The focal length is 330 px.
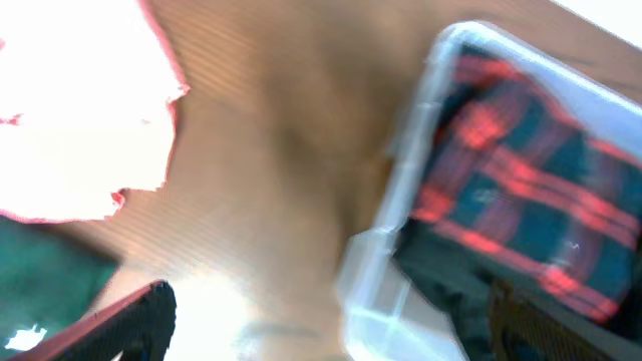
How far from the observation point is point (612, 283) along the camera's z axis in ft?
0.92

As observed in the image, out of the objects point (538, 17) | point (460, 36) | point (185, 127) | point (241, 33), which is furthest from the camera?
point (538, 17)

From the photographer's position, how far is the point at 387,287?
14.04 inches

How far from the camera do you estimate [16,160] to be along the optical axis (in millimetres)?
280

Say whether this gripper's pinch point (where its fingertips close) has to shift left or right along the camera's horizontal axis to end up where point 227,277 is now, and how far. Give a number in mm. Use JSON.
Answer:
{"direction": "left", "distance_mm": 96}

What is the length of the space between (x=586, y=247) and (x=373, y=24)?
1.069ft

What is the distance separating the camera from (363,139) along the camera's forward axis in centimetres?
37.9

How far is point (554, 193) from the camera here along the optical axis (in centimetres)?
27.3

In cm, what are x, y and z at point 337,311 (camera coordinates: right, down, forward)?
(1.5, 13.7, 34.3)

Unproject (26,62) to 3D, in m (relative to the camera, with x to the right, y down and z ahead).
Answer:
(-0.268, -0.107, 0.291)

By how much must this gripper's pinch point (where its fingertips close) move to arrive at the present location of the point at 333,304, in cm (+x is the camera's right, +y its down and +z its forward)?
(1.2, 9.6, 24.8)

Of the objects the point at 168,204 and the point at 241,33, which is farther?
the point at 241,33

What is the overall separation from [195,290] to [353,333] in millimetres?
176

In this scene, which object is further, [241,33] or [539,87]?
[241,33]

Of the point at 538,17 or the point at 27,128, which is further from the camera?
the point at 538,17

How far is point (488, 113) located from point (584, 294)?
0.18m

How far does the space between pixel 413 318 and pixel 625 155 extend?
27.0 cm

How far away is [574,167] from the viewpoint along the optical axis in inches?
11.12

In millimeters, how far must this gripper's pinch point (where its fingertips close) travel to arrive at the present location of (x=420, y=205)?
182

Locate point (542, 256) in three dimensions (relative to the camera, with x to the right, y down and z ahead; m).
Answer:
(0.182, 0.063, 0.269)

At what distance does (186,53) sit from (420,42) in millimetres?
283

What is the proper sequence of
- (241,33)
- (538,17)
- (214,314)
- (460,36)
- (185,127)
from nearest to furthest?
1. (460,36)
2. (214,314)
3. (185,127)
4. (241,33)
5. (538,17)

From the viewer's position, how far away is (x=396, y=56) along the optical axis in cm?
40.3

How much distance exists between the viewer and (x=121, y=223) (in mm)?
317

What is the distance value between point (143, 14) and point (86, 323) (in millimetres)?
380

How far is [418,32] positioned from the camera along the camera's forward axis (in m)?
0.41

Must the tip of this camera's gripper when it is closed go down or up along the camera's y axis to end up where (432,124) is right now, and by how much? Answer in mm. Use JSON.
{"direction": "up", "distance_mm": 80}
